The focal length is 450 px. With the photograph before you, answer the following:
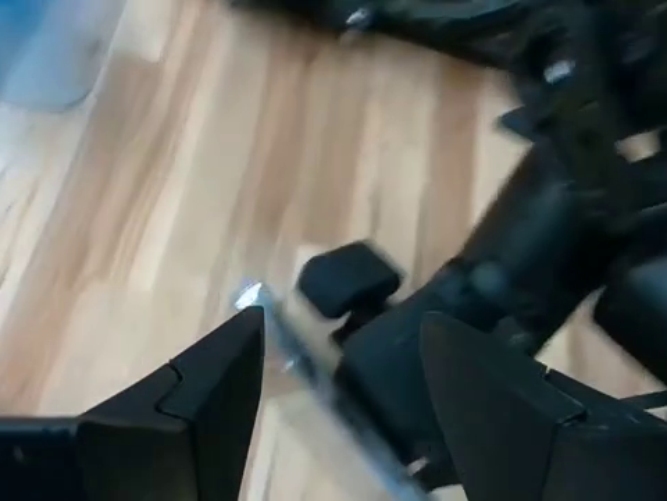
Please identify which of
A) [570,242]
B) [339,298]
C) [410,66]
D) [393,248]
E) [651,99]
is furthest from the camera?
[410,66]

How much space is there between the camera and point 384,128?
0.370 meters

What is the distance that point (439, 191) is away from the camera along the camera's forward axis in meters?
0.366

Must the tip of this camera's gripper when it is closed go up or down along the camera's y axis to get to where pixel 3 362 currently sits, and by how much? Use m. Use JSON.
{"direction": "down", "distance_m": 0.047}

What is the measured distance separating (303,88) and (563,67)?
24.6 cm

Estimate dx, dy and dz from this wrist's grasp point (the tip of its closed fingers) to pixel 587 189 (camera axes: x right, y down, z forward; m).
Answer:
(0.078, -0.040, 0.041)

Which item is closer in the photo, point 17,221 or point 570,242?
point 570,242

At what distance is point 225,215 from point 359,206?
100mm

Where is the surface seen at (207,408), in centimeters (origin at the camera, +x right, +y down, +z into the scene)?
(-1.7, 2.1, 6.0)

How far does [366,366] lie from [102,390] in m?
0.176

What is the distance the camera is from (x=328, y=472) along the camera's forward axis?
11.18 inches

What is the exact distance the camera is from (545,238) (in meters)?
0.180

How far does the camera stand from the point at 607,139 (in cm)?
14.1

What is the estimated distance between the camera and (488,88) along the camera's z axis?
411 mm

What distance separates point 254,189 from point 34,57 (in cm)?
18.6

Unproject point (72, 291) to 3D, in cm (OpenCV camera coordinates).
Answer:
(-16.6, 2.6, 27.6)

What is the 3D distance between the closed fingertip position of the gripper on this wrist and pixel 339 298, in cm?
14.1

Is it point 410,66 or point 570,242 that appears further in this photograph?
point 410,66

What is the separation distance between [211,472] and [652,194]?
0.152 metres

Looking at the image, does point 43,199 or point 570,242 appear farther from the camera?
point 43,199

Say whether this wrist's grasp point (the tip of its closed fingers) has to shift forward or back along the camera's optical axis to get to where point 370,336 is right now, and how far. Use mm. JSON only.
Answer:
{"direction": "forward", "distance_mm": 90}

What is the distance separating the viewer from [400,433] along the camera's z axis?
6.95 inches

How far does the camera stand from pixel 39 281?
27.3 centimetres

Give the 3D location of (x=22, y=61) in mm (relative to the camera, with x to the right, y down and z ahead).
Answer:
(-223, -135, 310)

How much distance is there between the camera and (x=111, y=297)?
0.922ft

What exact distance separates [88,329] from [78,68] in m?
0.191

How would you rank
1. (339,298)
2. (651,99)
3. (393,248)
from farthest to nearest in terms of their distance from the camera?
(393,248), (339,298), (651,99)
